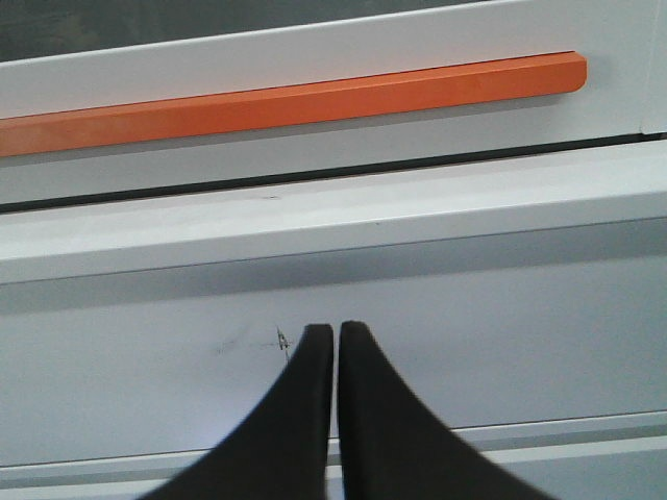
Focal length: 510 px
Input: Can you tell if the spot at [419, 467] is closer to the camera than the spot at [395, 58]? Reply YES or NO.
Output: YES.
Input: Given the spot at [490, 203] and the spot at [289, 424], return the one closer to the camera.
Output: spot at [289, 424]
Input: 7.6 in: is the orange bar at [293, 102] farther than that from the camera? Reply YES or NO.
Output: YES.
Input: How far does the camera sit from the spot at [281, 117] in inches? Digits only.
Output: 13.8
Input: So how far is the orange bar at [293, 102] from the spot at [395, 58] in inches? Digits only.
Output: 3.0
